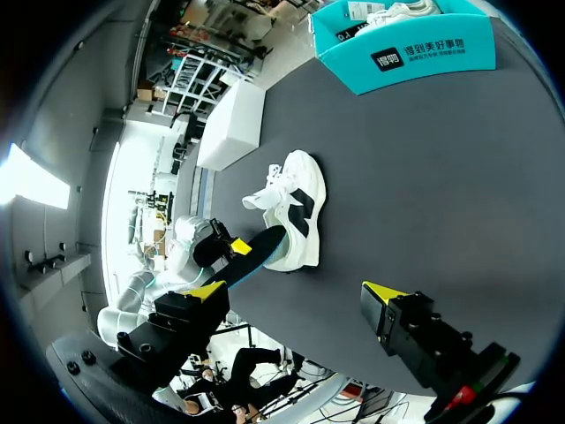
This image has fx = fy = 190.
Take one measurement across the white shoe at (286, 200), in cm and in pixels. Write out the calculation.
Actual span ~ 24.7 cm
Edge pixels: (274, 165), (309, 265)
Span in pixels = sqrt((309 - 274)**2 + (265 - 165)**2) = 106 px
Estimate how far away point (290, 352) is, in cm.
145.6
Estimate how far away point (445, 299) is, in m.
0.215
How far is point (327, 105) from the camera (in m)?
0.439
